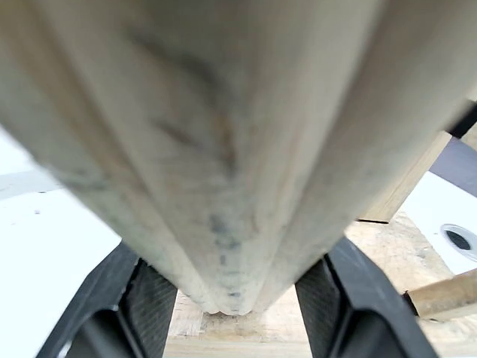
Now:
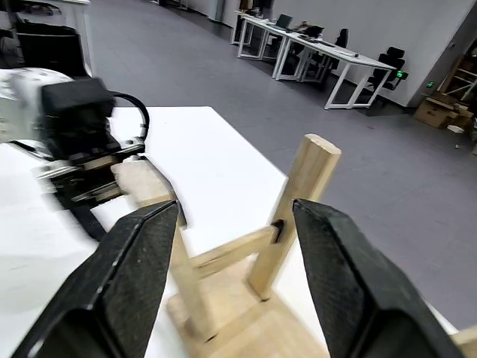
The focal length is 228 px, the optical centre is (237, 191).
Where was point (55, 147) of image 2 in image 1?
moved
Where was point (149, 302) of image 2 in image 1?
on the gripper
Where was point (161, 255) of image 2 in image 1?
on the gripper
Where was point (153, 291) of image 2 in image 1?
on the gripper
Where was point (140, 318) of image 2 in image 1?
on the gripper
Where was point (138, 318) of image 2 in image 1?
on the gripper
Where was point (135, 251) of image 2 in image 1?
on the gripper
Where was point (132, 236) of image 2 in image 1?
on the gripper
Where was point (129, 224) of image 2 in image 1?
on the gripper
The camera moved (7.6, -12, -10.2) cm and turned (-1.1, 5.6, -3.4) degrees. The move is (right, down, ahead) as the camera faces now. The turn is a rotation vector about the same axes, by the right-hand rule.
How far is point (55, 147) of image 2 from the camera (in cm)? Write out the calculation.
Match in image 1: it moved, so can't triangulate
Depth by eye ≈ 19.1 cm
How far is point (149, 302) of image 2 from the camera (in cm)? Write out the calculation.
Match in image 1: it moves with the camera, so can't triangulate
Depth by eye ≈ 7.3 cm
